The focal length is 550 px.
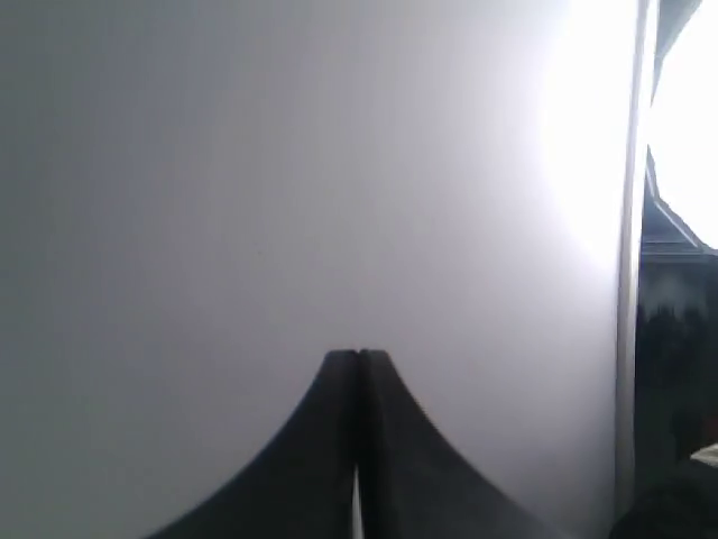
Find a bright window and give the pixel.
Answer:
[684, 125]

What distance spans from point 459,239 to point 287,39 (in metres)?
0.34

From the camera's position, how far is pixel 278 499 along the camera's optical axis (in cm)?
6.6

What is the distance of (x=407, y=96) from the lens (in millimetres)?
668

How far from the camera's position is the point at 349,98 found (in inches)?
24.58

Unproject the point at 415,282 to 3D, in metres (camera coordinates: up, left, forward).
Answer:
(-0.049, -0.077, 0.719)

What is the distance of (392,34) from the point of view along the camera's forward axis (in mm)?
644

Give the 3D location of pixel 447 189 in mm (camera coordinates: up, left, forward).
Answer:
(73, -118, 725)

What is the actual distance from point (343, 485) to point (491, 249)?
0.74 metres

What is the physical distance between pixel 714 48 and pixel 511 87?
411mm

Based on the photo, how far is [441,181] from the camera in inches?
28.27

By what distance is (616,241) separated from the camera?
0.94 m

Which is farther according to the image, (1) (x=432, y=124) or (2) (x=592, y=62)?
(2) (x=592, y=62)

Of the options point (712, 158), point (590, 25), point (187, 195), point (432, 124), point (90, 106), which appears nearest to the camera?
point (90, 106)

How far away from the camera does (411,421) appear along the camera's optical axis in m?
0.09

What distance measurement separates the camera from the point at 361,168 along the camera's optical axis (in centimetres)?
64.5

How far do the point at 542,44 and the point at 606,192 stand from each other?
27.6 centimetres

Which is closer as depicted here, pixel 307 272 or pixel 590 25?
pixel 307 272
